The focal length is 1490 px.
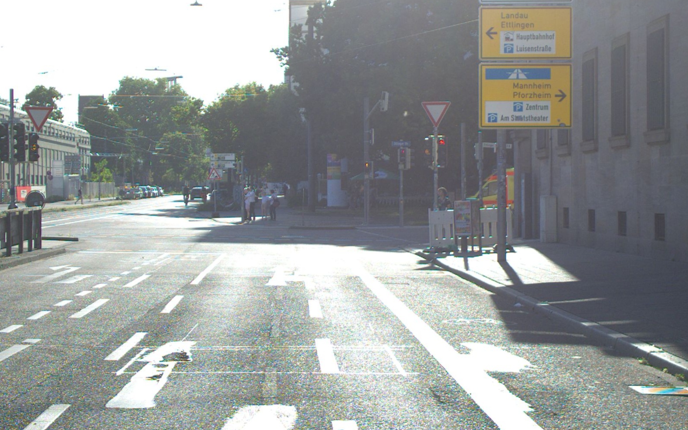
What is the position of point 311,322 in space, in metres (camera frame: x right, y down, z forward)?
(-0.38, 1.25, 17.51)

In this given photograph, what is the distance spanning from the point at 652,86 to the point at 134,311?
627 inches

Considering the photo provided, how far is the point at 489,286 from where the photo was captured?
80.8 ft

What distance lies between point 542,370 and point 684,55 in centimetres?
1706

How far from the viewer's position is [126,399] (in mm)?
10938

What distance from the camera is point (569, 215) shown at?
41.0 m

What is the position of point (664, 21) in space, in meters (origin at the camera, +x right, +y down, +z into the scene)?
(6.41, -3.84, 29.99)

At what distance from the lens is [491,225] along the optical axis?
125ft

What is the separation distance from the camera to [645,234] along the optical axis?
31.9 metres

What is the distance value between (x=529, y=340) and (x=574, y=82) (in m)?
17.1

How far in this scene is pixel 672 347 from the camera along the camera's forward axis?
46.7 ft

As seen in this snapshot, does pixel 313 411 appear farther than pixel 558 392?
No

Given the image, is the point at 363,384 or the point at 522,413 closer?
the point at 522,413

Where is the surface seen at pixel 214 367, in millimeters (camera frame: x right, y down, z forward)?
(-1123, 1311, 12897)

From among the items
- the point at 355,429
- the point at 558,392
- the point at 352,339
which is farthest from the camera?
the point at 352,339

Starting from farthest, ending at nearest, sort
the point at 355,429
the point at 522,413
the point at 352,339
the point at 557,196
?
the point at 557,196
the point at 352,339
the point at 522,413
the point at 355,429

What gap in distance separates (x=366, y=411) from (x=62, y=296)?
11.8 meters

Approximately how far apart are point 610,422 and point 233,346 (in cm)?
545

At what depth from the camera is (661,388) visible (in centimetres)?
1213

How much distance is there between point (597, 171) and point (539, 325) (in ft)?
66.8

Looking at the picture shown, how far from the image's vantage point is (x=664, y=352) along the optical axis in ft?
45.7

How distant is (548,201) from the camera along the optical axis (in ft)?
146
